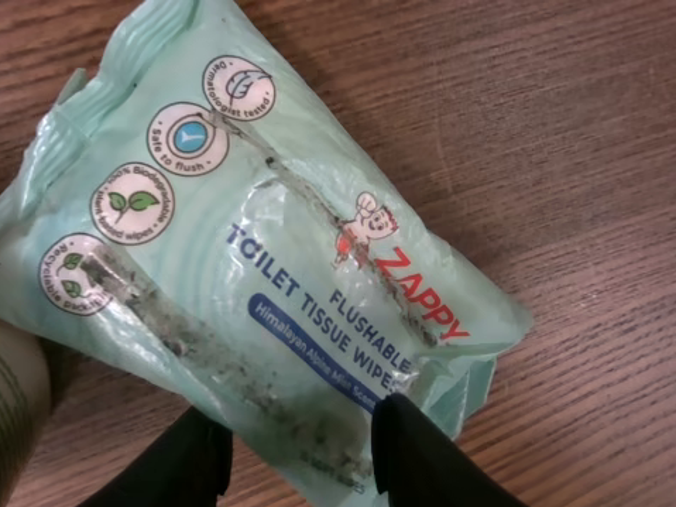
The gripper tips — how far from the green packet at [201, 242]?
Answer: 1.7 inches
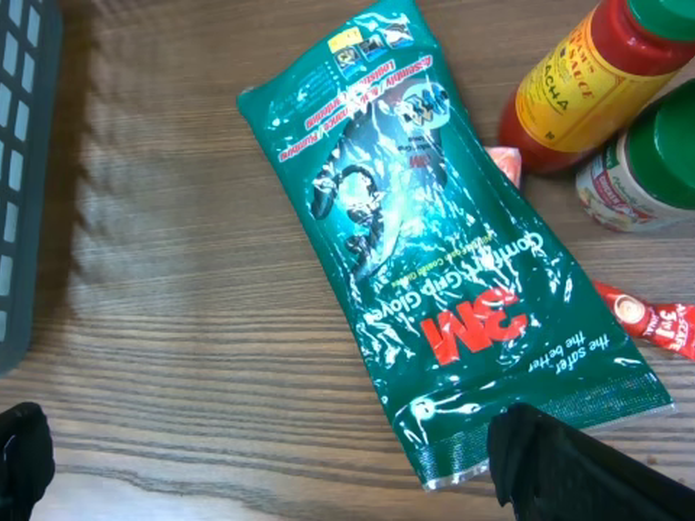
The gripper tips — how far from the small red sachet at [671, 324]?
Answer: 12.0 inches
